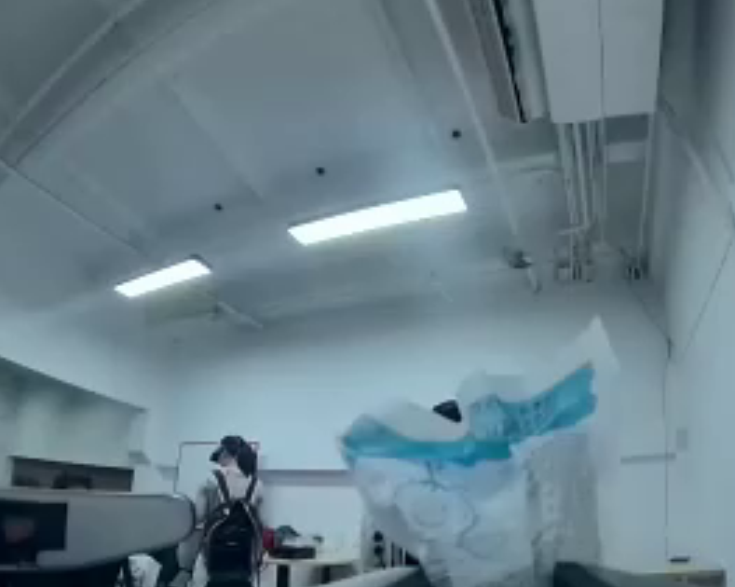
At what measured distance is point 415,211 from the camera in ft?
8.707

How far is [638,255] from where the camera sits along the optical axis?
2982mm

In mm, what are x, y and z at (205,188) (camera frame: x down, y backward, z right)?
(-893, -3705, -1393)

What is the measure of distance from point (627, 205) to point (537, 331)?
1.291 metres

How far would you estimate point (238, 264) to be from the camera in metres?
4.463

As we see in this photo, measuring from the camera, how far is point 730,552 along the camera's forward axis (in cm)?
136.1

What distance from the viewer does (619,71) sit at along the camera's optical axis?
1.614 metres

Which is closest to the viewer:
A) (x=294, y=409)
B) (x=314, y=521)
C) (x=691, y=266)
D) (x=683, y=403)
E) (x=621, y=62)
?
(x=621, y=62)

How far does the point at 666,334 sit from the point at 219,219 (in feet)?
13.274

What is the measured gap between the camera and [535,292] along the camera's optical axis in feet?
11.706

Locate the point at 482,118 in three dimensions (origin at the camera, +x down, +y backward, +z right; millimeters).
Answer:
(-1165, -2647, 698)

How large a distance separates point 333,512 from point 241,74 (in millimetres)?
3558

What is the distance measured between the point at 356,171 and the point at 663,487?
3.335m

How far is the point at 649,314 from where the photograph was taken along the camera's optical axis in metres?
2.942

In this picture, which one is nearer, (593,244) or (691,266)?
(691,266)

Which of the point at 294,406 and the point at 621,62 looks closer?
the point at 621,62

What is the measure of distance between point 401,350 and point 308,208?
1.507 meters

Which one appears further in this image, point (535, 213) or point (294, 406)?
point (294, 406)

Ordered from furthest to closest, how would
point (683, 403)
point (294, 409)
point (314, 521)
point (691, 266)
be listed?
point (294, 409) → point (314, 521) → point (683, 403) → point (691, 266)

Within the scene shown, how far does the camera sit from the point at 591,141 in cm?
230.5

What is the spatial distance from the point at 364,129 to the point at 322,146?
0.358 m

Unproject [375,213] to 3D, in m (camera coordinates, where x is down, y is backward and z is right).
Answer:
(-0.505, -2.736, 0.045)

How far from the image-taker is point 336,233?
2963 mm
